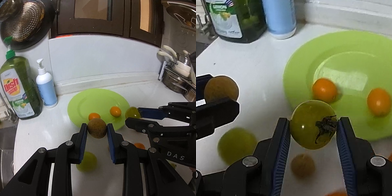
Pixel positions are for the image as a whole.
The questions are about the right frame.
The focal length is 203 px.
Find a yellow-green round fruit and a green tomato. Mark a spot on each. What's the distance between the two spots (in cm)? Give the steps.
Yellow-green round fruit: at (237, 144), depth ≈ 19.5 cm
Green tomato: at (310, 128), depth ≈ 11.1 cm
Difference in the image plane ≈ 9.2 cm
Depth difference = 19.5 − 11.1 = 8.4 cm
Total distance = √(difference in the image plane² + depth difference²) = √(9.2² + 8.4²) = 12.5 cm
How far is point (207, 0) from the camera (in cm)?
34.7
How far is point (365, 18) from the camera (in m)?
0.390
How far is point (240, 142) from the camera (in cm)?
19.7
